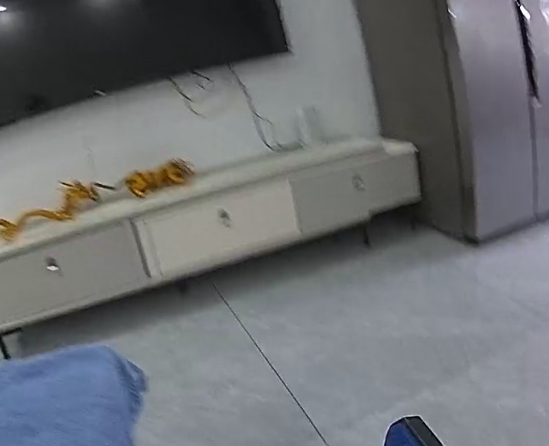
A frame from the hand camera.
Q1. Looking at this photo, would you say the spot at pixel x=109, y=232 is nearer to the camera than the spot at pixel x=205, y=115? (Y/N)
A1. Y

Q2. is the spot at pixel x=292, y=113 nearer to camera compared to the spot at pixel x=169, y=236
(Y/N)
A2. N

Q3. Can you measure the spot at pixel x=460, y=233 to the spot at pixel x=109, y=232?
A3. 4.5 feet

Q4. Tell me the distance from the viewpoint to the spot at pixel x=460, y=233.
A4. 6.1 feet

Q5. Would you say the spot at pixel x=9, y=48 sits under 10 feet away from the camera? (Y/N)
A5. Y

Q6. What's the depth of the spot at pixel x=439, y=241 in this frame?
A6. 6.4 feet

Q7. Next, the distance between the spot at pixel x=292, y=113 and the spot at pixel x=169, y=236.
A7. 2.6 feet

